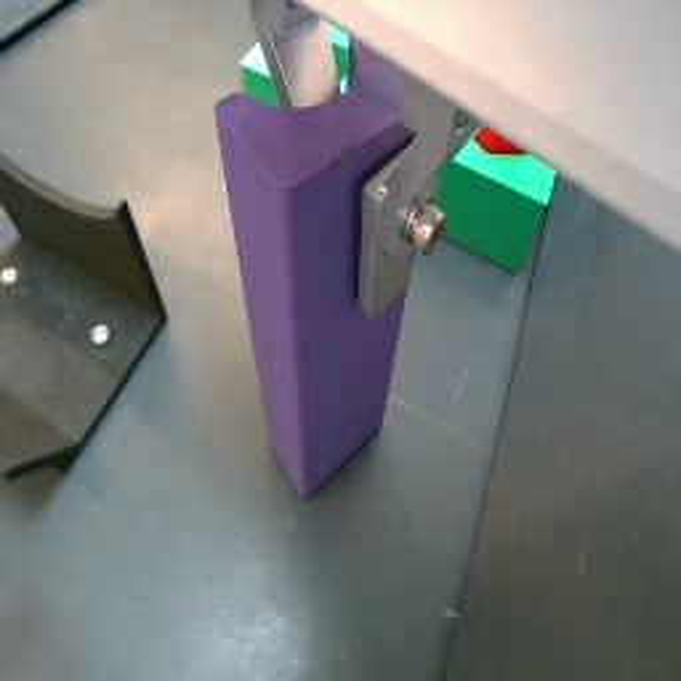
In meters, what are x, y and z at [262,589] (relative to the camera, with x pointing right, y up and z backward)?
(-0.035, -0.091, -0.202)

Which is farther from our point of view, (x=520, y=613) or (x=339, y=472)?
(x=339, y=472)

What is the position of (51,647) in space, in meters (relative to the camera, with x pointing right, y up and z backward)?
(-0.128, -0.105, -0.188)

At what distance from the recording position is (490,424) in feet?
0.803

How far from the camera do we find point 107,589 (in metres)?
0.199

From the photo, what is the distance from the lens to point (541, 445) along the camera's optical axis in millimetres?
210

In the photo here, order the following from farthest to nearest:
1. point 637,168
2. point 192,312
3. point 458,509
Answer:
point 192,312 → point 458,509 → point 637,168

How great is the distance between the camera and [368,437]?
0.778 ft

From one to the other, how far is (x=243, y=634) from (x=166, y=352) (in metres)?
0.131

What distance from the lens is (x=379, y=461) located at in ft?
0.763

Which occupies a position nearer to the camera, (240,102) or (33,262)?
(240,102)

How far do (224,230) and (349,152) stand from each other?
0.201 meters

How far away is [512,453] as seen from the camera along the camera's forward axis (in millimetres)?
220

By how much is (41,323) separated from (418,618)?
252 millimetres

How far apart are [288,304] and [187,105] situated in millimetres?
290

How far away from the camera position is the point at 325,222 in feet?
0.420

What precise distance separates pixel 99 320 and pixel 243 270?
144 mm

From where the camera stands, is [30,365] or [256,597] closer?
[256,597]

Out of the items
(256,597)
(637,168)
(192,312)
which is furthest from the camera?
(192,312)

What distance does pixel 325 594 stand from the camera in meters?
0.202

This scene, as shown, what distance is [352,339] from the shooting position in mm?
176

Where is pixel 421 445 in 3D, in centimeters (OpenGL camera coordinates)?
(5.1, -4.5, -23.7)

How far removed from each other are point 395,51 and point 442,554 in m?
0.188
